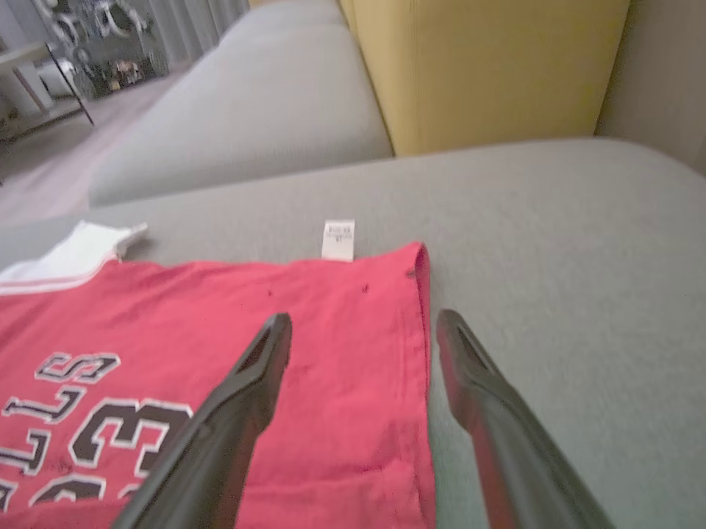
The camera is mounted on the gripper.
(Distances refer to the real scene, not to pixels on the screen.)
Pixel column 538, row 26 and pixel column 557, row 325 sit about 0.428 metres from each other.
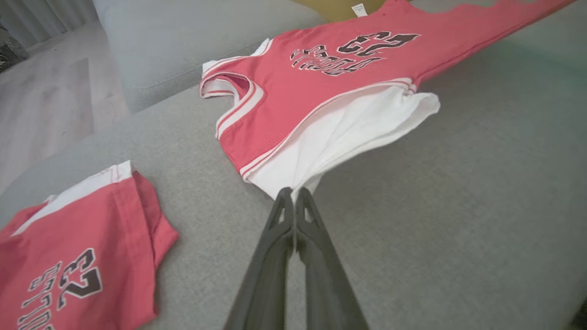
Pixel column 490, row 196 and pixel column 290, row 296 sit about 0.185 metres from each other.
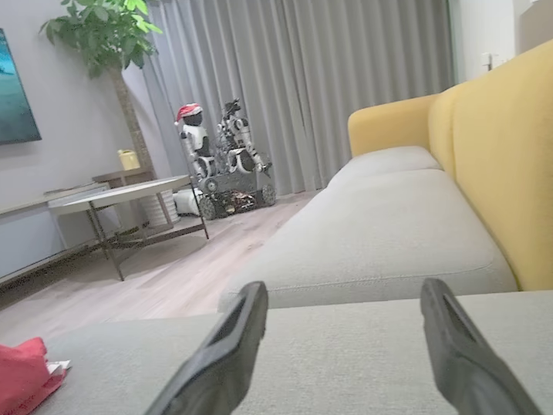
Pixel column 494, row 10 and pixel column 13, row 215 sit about 2.792 metres from each other.
